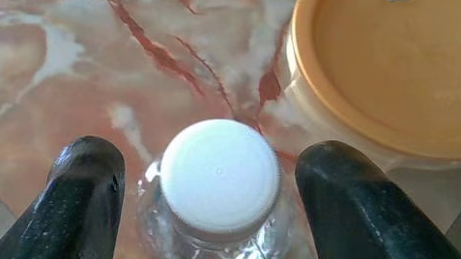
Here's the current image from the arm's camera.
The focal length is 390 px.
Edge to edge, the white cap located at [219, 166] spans 25 millimetres.
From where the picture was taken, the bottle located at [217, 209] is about 79 millimetres away.
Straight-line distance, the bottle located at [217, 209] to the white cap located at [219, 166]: 9 millimetres.
